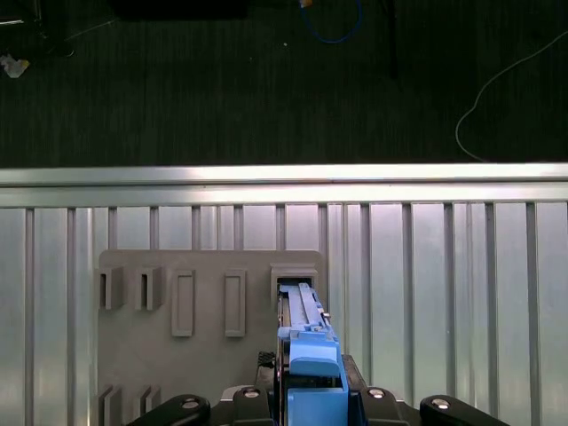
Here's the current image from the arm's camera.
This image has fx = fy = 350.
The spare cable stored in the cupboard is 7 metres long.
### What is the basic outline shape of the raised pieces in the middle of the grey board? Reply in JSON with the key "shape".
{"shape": "rectangle"}

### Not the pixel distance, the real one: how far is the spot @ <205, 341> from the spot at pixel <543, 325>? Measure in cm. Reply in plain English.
I'd say 32.0 centimetres.

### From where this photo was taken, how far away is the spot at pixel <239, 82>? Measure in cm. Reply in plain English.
That's 116.0 centimetres.

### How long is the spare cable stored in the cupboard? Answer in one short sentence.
The spare cable is 7 metres long.

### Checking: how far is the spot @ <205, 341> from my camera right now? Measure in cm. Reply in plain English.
The depth is 31.9 centimetres.

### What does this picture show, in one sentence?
A blue and black gripper reaches over a grey board with rectangular slots and raised pieces, lying on a ridged silver metal surface beside a dark floor.

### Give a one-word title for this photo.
Robotics

